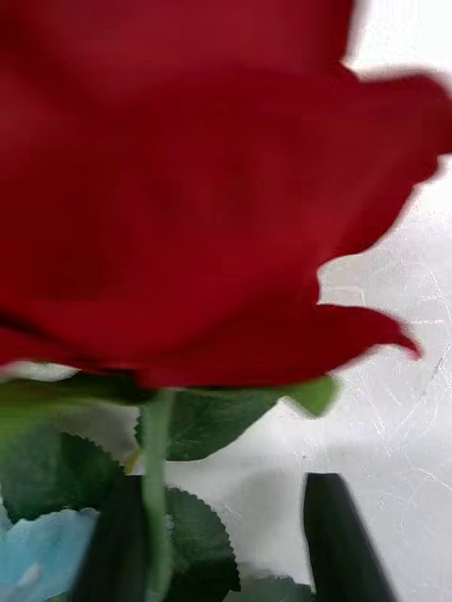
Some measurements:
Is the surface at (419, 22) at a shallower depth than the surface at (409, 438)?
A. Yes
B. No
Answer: A
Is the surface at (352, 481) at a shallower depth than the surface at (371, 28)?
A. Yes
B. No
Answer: B
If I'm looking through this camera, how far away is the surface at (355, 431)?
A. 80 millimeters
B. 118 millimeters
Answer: B
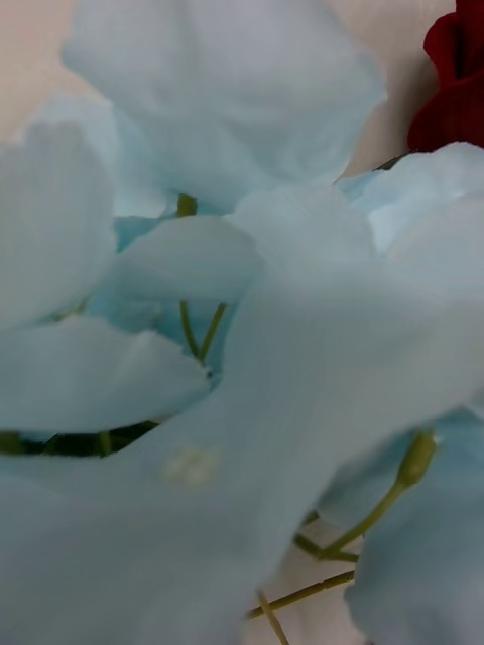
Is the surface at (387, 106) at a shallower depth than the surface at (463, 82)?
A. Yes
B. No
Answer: B
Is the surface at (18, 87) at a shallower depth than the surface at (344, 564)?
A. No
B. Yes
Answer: B
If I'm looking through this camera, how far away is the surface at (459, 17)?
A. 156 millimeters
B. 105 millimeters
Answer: B
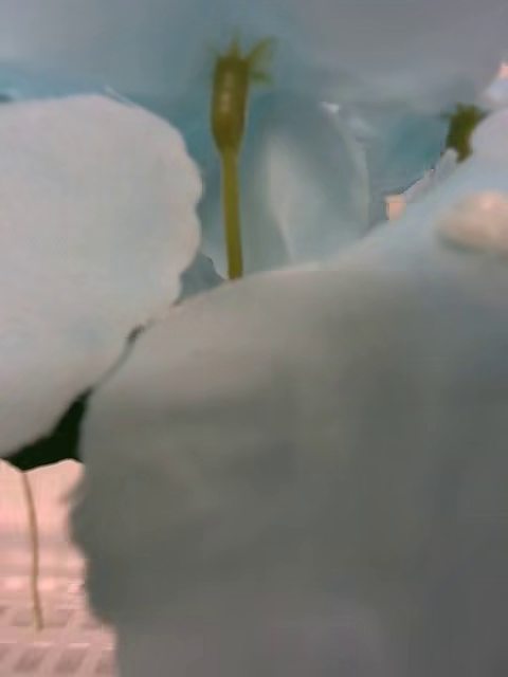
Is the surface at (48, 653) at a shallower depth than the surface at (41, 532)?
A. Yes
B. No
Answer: A
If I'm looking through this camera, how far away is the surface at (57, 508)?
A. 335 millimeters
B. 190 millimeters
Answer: A
